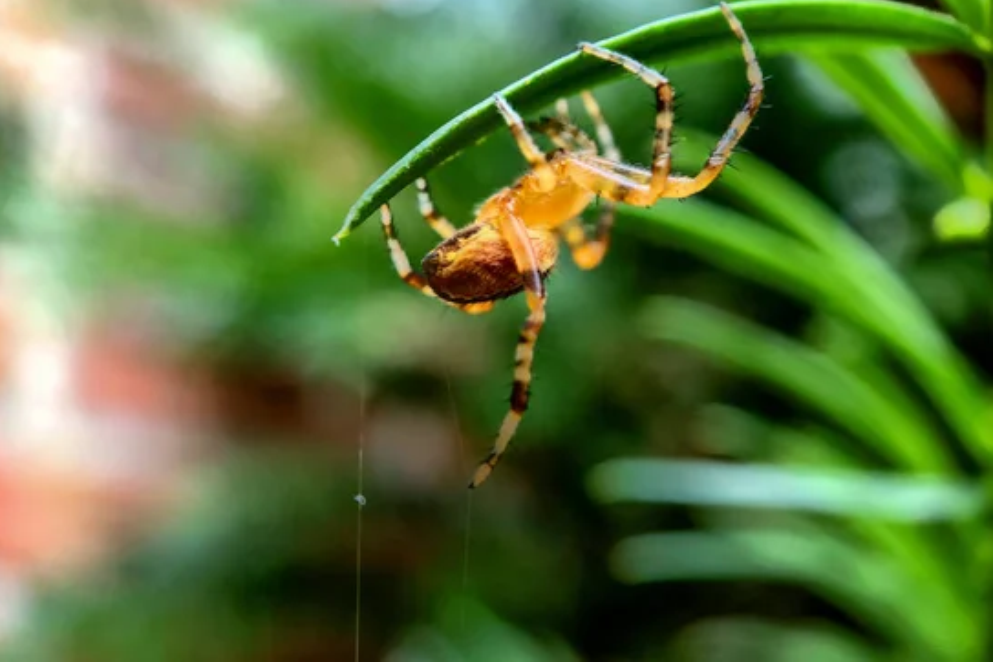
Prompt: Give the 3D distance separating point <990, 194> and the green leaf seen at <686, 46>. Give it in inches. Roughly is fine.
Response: 1

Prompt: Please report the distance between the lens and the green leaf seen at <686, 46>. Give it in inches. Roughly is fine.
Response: 3

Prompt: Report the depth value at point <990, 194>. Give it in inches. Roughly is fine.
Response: 3

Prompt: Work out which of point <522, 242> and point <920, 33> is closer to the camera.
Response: point <920, 33>

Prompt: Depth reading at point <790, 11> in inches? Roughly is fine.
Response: 3

